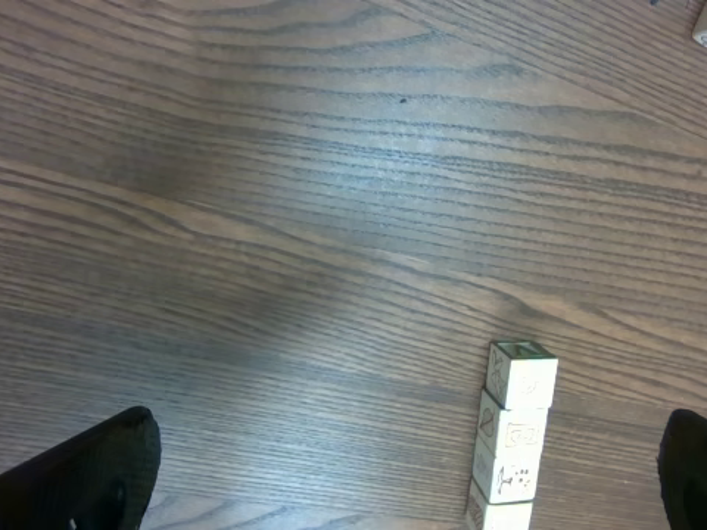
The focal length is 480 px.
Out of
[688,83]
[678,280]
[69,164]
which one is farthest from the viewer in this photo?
[678,280]

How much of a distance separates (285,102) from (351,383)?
0.158m

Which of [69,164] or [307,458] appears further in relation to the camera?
[307,458]

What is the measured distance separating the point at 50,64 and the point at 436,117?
18.3cm

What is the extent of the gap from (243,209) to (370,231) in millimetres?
67

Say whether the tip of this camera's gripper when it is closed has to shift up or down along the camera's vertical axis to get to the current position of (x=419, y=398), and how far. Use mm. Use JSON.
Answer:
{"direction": "down", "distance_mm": 47}

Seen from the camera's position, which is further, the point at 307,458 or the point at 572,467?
the point at 572,467

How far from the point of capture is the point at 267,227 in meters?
0.255

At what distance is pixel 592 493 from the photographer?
0.319 m

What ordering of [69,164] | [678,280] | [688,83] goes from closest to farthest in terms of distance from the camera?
[69,164] < [688,83] < [678,280]

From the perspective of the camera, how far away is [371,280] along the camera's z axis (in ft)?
0.880

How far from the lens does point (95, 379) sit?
259 mm

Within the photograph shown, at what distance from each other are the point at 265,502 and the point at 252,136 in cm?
20.8

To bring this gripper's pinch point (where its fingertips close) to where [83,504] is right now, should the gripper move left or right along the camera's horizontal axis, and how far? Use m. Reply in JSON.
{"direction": "left", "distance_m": 0.048}

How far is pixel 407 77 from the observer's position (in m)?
0.250

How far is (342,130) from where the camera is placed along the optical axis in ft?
0.823

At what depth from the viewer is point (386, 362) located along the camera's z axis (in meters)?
0.279

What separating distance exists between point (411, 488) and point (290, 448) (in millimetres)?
82

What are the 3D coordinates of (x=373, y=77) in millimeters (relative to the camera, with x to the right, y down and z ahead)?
(11, -97, 248)

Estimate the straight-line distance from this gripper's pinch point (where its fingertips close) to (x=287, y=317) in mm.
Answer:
177

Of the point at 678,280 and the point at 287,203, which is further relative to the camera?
the point at 678,280

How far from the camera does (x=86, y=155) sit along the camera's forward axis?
23.9 centimetres

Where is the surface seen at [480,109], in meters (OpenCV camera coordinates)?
(0.070, -0.086, 0.258)

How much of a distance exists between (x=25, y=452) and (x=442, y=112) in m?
0.281

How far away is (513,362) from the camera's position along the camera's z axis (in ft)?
0.846

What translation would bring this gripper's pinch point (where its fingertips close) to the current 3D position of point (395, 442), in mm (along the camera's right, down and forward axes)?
(17, 74, 195)

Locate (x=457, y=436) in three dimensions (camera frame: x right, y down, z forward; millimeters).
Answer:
(66, 108, 295)
